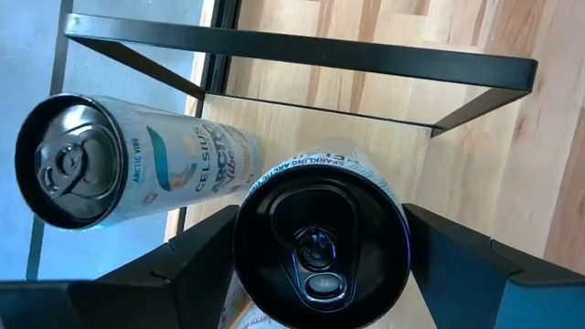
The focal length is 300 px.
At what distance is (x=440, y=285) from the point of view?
0.081 meters

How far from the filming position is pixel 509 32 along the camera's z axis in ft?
0.829

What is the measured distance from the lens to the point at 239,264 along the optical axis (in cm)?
9.4

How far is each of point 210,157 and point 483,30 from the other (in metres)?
0.258

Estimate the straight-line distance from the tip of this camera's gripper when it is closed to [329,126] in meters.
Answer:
0.145

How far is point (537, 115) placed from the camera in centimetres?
25.0

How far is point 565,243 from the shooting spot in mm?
248

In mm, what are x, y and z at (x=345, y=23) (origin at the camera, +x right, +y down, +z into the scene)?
(49, -139, 284)

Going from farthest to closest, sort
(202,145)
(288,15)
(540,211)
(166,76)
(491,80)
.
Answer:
(288,15) → (540,211) → (166,76) → (202,145) → (491,80)

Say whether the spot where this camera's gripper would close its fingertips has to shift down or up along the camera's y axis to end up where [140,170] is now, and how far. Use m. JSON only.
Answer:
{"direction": "up", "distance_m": 0.018}

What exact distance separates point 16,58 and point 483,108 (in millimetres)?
2104

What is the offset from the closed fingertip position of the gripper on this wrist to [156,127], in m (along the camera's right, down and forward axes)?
(-0.070, -0.036, 0.018)

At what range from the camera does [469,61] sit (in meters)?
0.098

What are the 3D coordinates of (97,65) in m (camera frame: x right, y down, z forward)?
(-0.933, -0.482, 1.388)

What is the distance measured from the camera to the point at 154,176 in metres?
0.122

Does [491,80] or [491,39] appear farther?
[491,39]

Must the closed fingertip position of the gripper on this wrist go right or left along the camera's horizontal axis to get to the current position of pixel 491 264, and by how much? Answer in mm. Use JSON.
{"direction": "right", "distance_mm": 32}

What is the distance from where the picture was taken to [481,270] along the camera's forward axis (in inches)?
2.58

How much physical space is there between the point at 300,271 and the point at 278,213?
0.061 ft

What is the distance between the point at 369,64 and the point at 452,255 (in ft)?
0.224

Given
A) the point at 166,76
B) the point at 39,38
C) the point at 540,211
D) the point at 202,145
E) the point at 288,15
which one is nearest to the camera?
the point at 202,145

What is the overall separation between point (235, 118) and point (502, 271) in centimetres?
23.2

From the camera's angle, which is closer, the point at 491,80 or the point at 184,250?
the point at 184,250

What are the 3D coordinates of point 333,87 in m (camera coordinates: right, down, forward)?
(0.038, -0.078, 0.288)

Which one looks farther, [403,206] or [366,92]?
[366,92]

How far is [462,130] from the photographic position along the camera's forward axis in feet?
0.864

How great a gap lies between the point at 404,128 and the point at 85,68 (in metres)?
1.660
